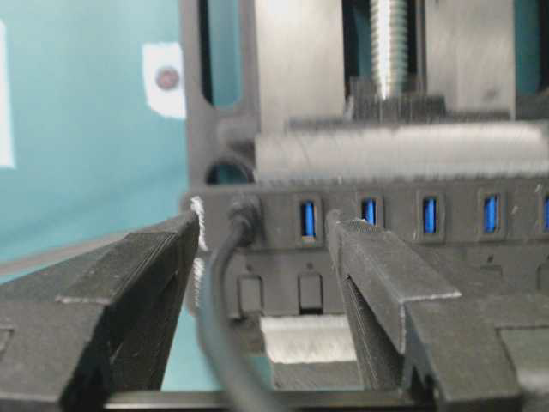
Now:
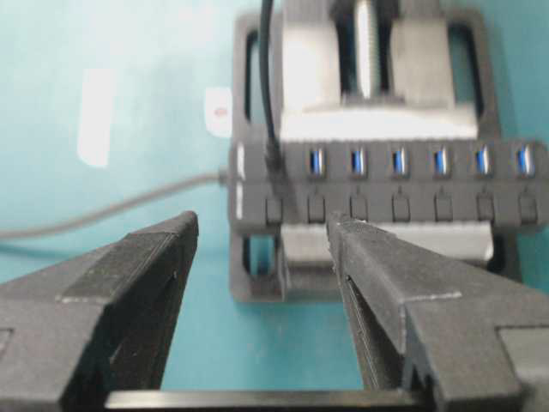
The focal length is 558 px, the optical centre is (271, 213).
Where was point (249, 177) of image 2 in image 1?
[211, 245]
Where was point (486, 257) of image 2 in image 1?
hidden
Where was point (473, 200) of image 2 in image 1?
[534, 273]
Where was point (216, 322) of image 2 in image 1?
[184, 377]
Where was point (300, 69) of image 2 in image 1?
[283, 31]
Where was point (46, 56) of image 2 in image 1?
out of view
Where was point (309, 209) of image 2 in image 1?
[300, 293]
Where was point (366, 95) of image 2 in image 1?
[385, 94]
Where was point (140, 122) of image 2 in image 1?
[52, 100]
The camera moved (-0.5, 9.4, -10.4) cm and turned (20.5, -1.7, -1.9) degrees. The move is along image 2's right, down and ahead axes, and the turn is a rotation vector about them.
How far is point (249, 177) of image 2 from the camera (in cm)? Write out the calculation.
Match in image 1: (211, 245)
Lens distortion: small
Without the rotation = (211, 245) rotated by (-20.5, 1.7, 1.9) degrees = (219, 456)
Shift in y = 456 - 177 = 279 px
Pixels from centre = 456 - 213 = 243 px
Depth = (focal length * move down - pixels from centre * move ahead) / shift = (558 * 9.4 - 243 * (-10.4)) / 279 = (5245.2 - (-2527.2)) / 279 = 7772.4 / 279 = 27.9 cm
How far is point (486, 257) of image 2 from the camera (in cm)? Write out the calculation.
Match in image 1: hidden, so can't triangulate
Estimated depth ~ 26.4 cm
